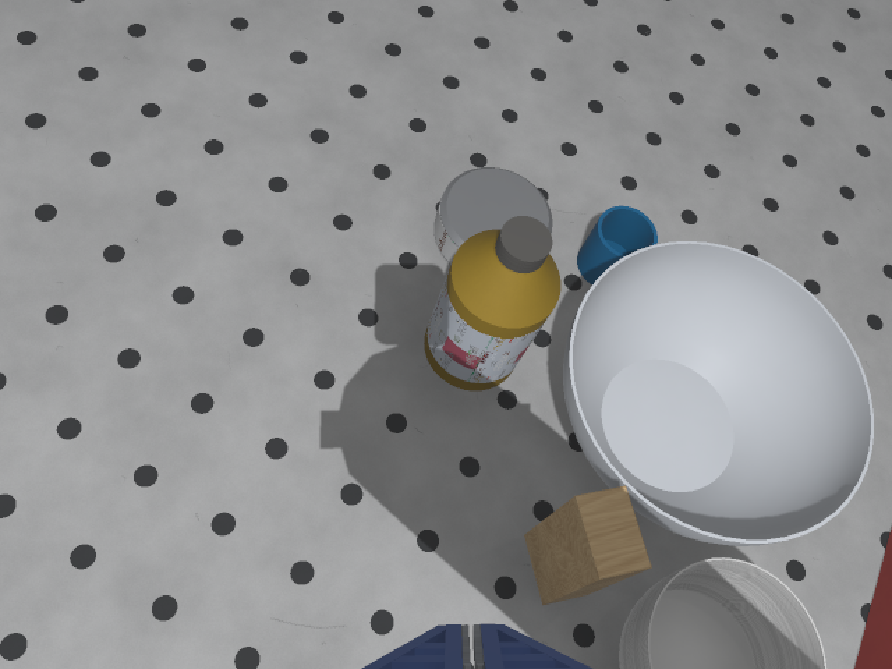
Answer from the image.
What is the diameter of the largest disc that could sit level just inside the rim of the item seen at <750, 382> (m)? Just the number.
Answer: 0.197
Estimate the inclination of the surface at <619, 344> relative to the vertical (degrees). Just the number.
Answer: 45
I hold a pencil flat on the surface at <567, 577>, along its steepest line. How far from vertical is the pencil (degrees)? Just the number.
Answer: 0
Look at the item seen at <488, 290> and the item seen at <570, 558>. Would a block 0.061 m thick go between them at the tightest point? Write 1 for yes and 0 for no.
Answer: 1
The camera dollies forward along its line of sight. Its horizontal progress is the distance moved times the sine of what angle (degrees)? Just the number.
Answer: 28
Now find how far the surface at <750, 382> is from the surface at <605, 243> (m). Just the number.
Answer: 0.145
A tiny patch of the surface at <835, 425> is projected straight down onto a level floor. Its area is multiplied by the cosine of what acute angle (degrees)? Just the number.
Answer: 68
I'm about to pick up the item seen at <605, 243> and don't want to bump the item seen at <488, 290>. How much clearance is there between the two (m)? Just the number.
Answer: 0.076
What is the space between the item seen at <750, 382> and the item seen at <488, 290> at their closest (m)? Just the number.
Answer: 0.015
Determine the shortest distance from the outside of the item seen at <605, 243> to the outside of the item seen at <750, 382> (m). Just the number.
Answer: 0.021
